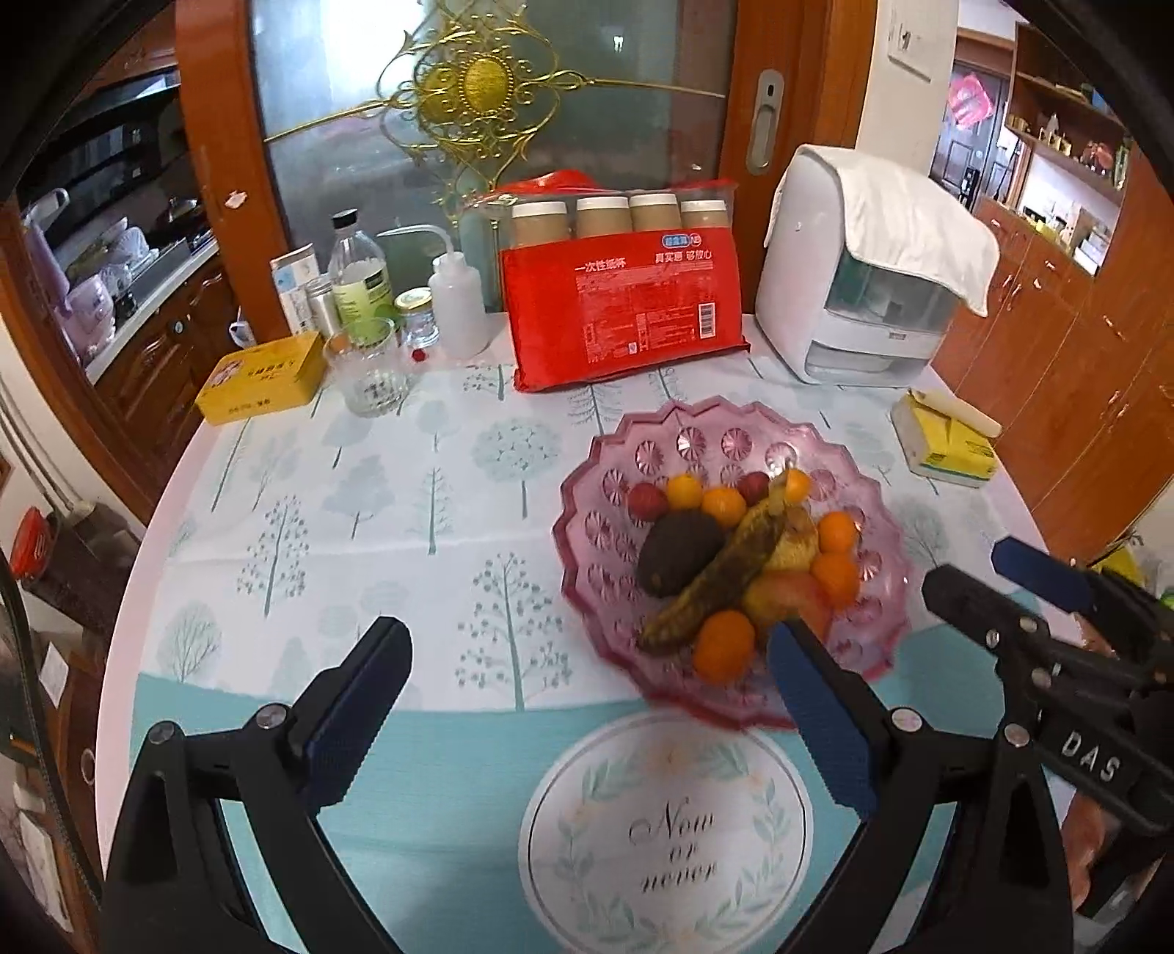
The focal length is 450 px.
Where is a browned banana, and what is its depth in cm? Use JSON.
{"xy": [726, 569], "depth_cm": 29.2}
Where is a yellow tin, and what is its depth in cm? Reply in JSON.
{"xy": [261, 378], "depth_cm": 44.2}
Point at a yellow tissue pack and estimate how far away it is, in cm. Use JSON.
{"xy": [946, 439], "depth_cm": 39.9}
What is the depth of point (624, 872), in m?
0.22
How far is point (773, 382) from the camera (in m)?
0.52
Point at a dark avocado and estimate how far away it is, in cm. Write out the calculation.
Position in the image: (678, 551)
Opposite edges: (639, 586), (708, 514)
Apparent size = √((708 − 639)² + (586 − 514)²) = 100 px
Actual size ≈ 7.3 cm
Depth = focal length × actual size ÷ apparent size = 450 × 7.3 ÷ 100 = 32.9 cm
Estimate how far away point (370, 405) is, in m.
0.45
